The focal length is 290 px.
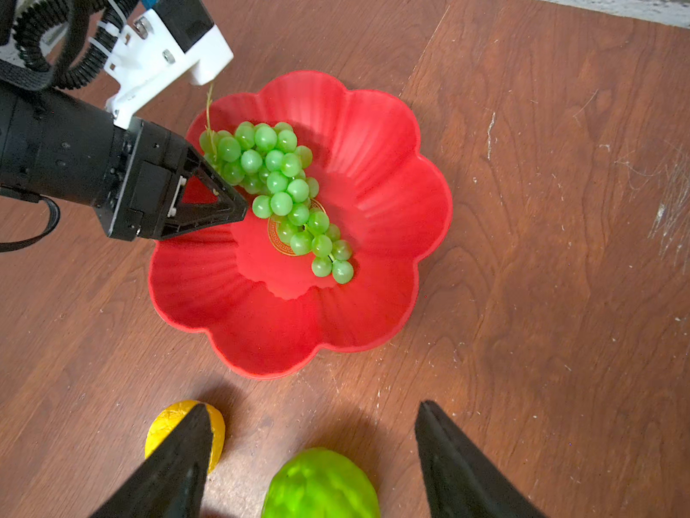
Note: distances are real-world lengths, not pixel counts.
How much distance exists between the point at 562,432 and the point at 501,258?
12.4cm

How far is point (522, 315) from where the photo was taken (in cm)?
25.3

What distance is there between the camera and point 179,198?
195 millimetres

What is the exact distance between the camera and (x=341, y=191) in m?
0.29

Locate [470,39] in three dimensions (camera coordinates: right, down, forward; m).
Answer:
(0.140, -0.233, 0.342)

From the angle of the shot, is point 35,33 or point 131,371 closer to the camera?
point 35,33

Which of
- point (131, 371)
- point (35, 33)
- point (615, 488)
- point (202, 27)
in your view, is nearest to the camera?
point (35, 33)

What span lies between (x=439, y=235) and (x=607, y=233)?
0.16 m

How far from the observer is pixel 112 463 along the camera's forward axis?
0.23 metres

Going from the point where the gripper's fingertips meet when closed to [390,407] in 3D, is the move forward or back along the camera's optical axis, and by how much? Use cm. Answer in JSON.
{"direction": "forward", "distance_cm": 14.2}

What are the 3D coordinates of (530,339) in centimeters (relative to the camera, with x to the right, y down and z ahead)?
(14.3, 5.9, 24.7)

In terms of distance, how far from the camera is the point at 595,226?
10.69 inches

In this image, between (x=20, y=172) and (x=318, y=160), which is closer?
(x=20, y=172)

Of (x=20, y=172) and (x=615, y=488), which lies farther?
(x=615, y=488)

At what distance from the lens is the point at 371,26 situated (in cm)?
36.1

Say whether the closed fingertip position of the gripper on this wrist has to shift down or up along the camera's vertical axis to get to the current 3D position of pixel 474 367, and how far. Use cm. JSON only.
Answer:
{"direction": "down", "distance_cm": 3.2}

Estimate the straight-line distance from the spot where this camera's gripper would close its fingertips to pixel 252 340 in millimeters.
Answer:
142

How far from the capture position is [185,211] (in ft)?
0.68

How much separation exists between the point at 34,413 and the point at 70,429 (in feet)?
0.15

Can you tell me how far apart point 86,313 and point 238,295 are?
0.562 ft

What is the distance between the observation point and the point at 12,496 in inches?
8.96

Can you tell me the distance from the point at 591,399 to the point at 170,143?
0.34 m

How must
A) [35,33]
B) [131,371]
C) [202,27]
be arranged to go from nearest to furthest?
[35,33], [202,27], [131,371]

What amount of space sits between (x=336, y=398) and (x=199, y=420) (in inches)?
6.81

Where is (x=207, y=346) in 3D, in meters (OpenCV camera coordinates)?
(-0.127, 0.075, 0.256)

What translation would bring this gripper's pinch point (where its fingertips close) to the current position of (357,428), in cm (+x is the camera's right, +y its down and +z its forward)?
(2.0, 7.6, 13.9)

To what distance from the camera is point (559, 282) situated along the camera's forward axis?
25.9 cm
